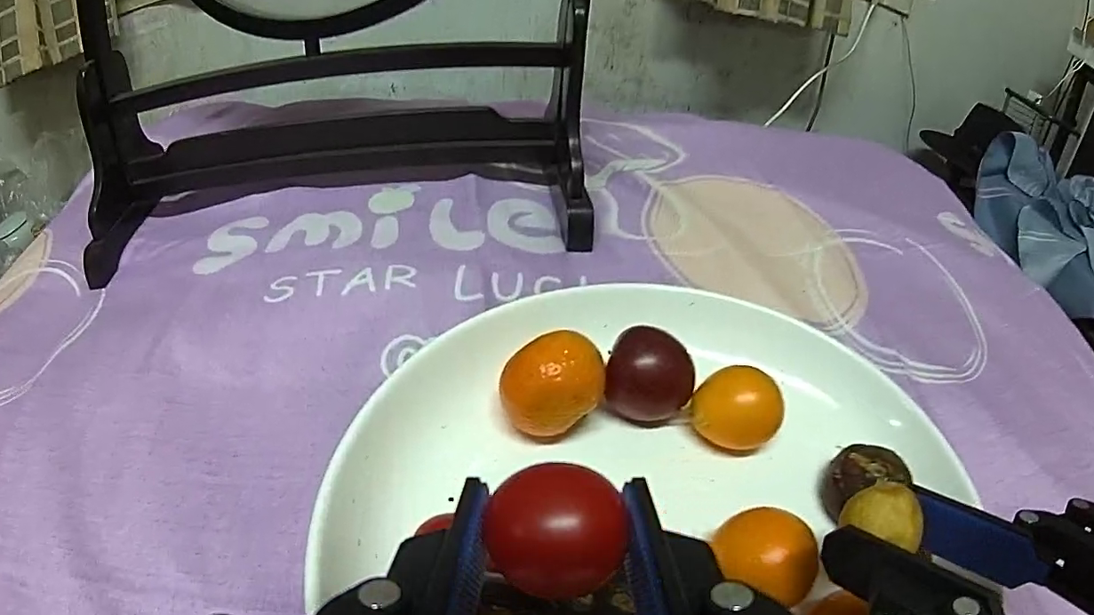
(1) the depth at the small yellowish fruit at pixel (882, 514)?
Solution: The small yellowish fruit at pixel (882, 514) sits 12.6 centimeters from the camera.
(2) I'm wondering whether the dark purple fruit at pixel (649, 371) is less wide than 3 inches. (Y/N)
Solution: Y
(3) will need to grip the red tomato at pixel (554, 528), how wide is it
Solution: Edge to edge, the red tomato at pixel (554, 528) spans 2.9 centimeters.
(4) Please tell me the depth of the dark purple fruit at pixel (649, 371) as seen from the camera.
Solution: The distance between the lens and the dark purple fruit at pixel (649, 371) is 21.2 centimeters.
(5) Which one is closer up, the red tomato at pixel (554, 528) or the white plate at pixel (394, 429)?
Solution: Of the white plate at pixel (394, 429) and the red tomato at pixel (554, 528), the one nearer the lens is the red tomato.
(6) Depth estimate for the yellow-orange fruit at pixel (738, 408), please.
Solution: The estimated depth of the yellow-orange fruit at pixel (738, 408) from the camera is 20.7 centimeters.
